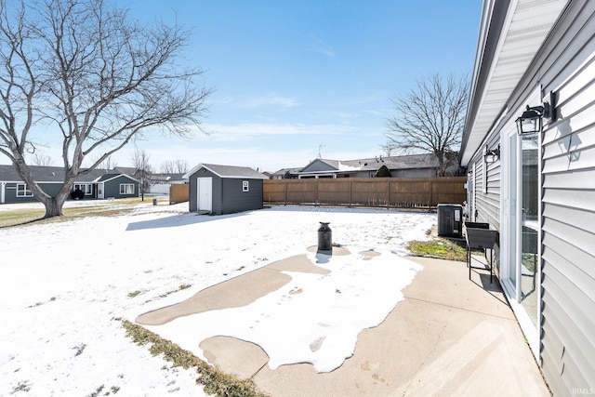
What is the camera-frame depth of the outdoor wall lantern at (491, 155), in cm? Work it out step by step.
Opposite edges: (498, 145), (486, 164)
Actual span across the line of sight ~ 38.5 cm
Apparent span = sqrt((498 - 486)**2 + (164 - 145)**2) = 22 px
Focal length ~ 260 px
Depth = focal length * actual span / apparent span = 260 * 38.5 / 22 = 455.0 cm
